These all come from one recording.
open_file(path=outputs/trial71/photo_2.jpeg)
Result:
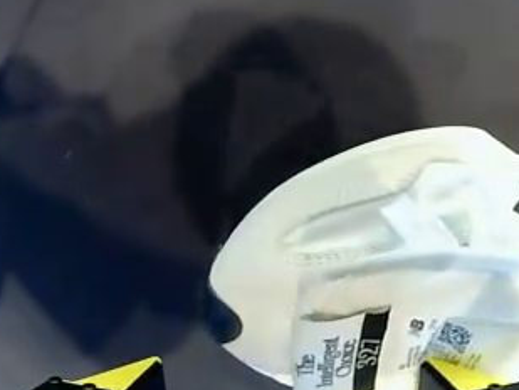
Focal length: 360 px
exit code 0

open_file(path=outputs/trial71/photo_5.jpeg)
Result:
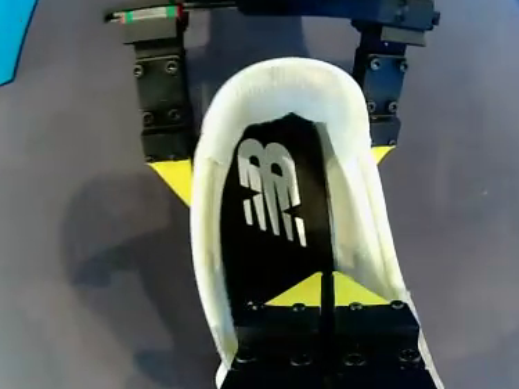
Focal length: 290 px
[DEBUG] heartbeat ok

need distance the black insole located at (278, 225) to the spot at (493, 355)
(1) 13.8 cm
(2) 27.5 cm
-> (2)
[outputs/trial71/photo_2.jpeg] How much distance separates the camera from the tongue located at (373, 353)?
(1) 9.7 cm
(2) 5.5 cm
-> (1)
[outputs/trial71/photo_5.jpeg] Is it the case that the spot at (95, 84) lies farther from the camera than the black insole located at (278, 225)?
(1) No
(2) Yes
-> (2)
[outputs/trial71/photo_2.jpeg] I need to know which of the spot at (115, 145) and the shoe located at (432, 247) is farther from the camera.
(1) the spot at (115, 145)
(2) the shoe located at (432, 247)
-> (1)
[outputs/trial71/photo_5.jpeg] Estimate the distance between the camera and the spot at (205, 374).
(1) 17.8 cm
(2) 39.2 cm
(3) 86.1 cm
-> (1)
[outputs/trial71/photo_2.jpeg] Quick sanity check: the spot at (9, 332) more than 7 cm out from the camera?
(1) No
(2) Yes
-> (2)
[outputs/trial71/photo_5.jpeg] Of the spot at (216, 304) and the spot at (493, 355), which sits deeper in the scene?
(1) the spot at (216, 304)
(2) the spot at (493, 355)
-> (2)
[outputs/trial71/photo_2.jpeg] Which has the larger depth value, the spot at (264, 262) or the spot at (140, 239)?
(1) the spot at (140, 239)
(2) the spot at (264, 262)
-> (1)
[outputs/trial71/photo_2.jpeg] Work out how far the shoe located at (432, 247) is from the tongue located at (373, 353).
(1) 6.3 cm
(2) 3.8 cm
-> (2)
